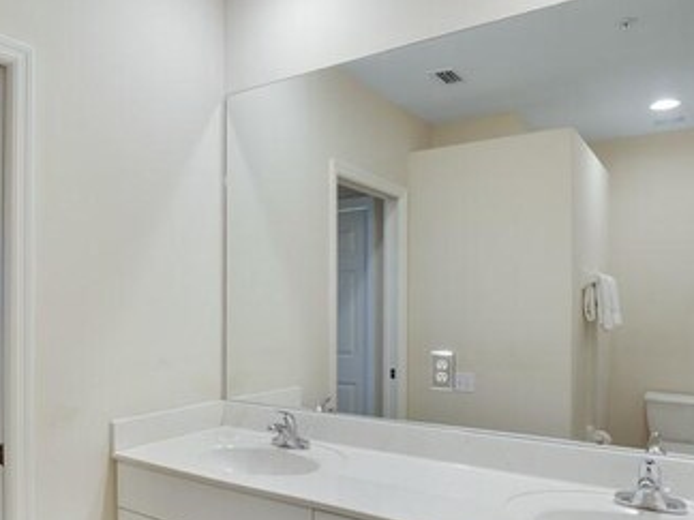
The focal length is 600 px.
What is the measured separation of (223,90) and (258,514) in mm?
1661

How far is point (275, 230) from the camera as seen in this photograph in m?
2.39

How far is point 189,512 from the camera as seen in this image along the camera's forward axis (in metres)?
1.64

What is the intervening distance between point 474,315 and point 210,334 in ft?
3.27

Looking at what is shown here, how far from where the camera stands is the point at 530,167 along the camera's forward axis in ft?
6.33

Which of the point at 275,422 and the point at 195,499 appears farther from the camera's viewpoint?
the point at 275,422

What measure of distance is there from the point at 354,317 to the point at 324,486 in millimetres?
777

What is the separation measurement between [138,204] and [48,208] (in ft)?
1.14

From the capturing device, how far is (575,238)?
6.09ft

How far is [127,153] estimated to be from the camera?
1971 millimetres

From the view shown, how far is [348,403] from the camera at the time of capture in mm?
2158

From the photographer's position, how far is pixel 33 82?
1.69 metres

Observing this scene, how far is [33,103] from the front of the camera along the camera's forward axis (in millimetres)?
1685

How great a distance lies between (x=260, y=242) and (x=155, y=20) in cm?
88

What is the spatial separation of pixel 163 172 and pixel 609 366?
1.56 metres

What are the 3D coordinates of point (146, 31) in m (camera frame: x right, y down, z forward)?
(-0.71, -0.79, 2.09)

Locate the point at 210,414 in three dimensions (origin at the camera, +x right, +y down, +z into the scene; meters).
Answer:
(-0.54, 0.61, 2.25)

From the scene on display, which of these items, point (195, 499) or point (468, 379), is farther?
point (468, 379)

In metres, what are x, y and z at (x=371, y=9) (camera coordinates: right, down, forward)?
(0.06, -0.83, 2.15)

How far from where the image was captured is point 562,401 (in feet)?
5.93
